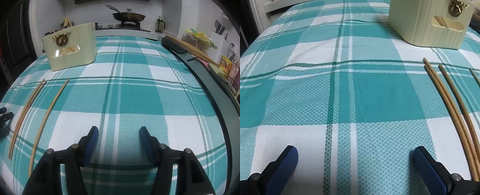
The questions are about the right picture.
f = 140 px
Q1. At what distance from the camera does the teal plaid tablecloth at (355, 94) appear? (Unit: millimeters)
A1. 150 mm

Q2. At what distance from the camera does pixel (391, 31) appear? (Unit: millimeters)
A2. 269 mm

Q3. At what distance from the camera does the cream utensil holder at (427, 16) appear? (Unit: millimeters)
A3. 182 mm

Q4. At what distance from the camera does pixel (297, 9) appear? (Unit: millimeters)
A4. 446 mm

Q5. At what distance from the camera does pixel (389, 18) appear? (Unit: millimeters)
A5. 274 mm

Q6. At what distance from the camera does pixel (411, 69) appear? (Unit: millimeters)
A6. 183 mm

